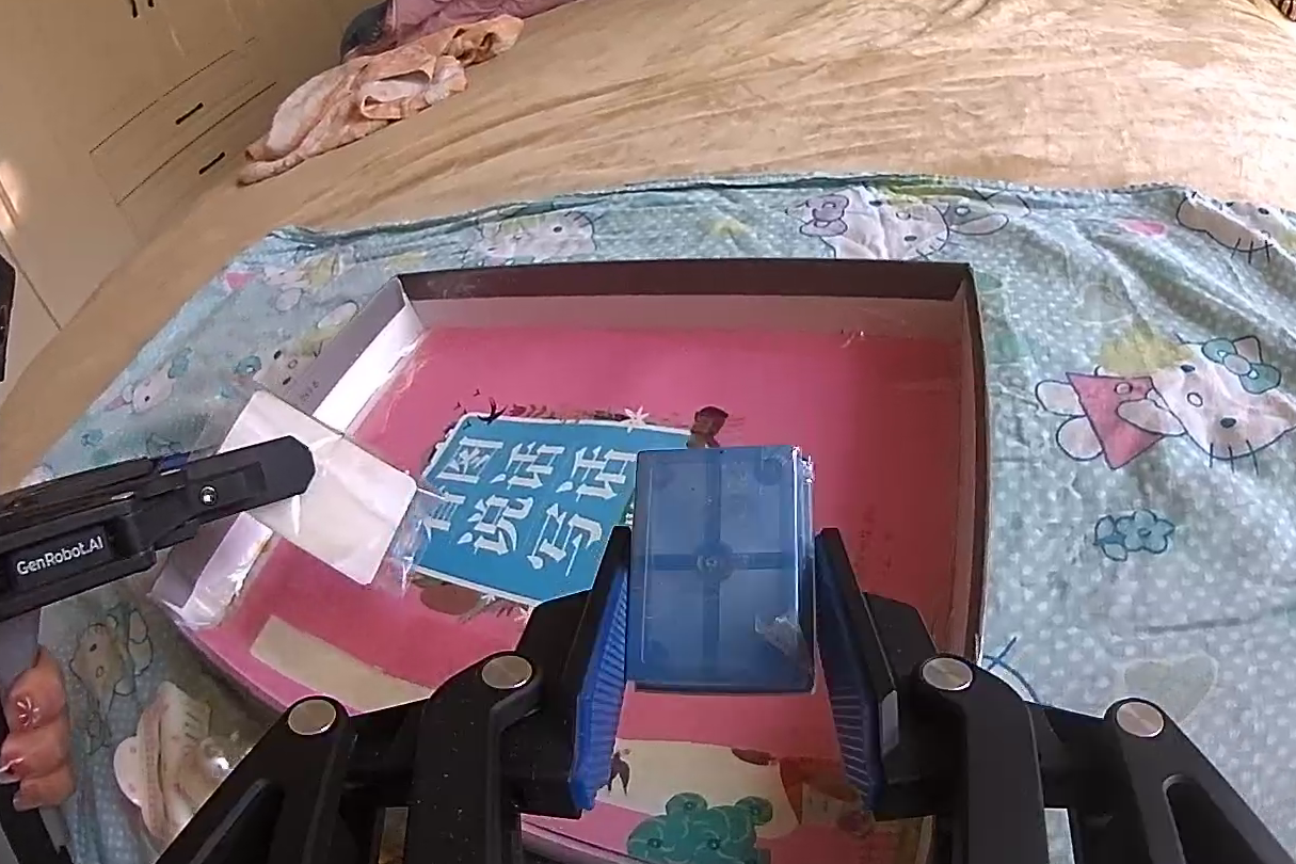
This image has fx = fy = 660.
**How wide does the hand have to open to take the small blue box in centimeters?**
roughly 3.0 cm

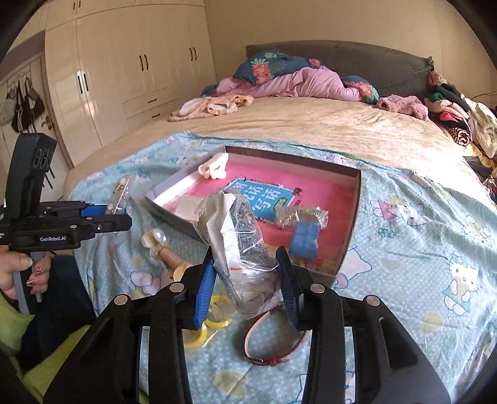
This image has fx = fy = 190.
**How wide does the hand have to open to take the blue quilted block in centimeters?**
roughly 2.7 cm

